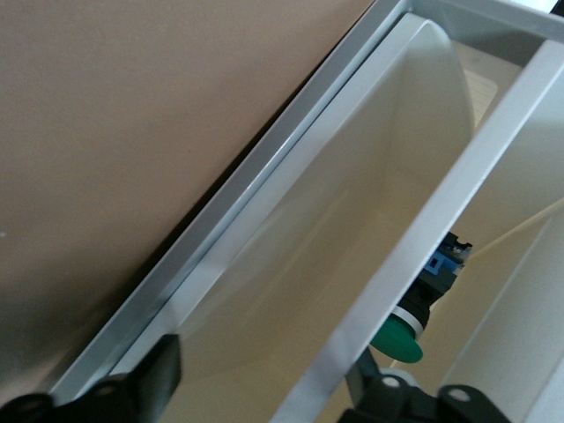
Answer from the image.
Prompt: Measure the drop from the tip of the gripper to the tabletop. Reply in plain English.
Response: The tool tip's height over the tabletop is 5.8 centimeters.

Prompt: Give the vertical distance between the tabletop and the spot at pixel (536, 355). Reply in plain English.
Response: Measured up from the tabletop, the spot at pixel (536, 355) is at 15.6 centimeters.

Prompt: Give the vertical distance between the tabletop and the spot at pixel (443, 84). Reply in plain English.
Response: The spot at pixel (443, 84) is 4.7 centimeters above the tabletop.

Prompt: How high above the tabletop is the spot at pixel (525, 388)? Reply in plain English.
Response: Relative to the tabletop, the height of the spot at pixel (525, 388) is 15.7 centimeters.

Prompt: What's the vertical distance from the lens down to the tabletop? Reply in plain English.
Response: The camera is 8.8 centimeters above the tabletop.

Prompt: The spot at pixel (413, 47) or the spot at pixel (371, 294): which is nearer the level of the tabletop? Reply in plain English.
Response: Of the spot at pixel (413, 47) and the spot at pixel (371, 294), the spot at pixel (413, 47) is lower.

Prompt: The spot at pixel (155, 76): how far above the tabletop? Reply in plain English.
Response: Measured up from the tabletop, the spot at pixel (155, 76) is at 0.0 centimeters.

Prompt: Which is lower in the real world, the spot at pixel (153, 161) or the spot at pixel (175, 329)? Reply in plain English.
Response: Of the spot at pixel (153, 161) and the spot at pixel (175, 329), the spot at pixel (153, 161) is lower.

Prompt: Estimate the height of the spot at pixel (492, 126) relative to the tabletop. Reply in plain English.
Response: Relative to the tabletop, the height of the spot at pixel (492, 126) is 8.3 centimeters.

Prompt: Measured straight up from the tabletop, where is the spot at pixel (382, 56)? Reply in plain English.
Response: Relative to the tabletop, the height of the spot at pixel (382, 56) is 2.1 centimeters.

